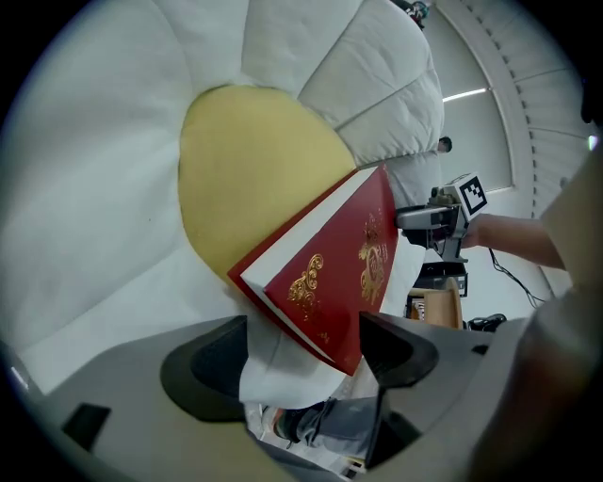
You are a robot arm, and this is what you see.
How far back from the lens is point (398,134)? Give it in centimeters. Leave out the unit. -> 26.2
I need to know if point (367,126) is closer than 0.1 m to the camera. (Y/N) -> N
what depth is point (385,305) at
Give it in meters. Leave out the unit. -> 0.255
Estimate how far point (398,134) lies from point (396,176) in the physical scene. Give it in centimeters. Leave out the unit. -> 11.0
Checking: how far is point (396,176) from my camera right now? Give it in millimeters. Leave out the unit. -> 317
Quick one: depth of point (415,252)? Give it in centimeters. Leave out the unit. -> 34.3
